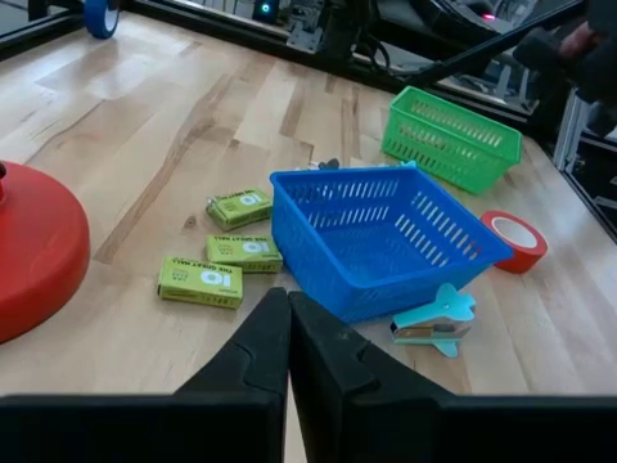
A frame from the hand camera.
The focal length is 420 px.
Operator: Lit by the same flash from equal distance, which of the blue basket at x=378, y=238 or the small green box at x=196, y=282 would block less of the light?
Robot: the small green box
Operator: With a single light equally far from each, which of the small green box at x=196, y=282 or the blue basket at x=378, y=238 would shade a bigger patch of the surface behind it?
Robot: the blue basket
Operator: For the small green box at x=196, y=282 to come late in a sideways sweep across the picture, which side should the sweep start on, left or right?
Robot: right
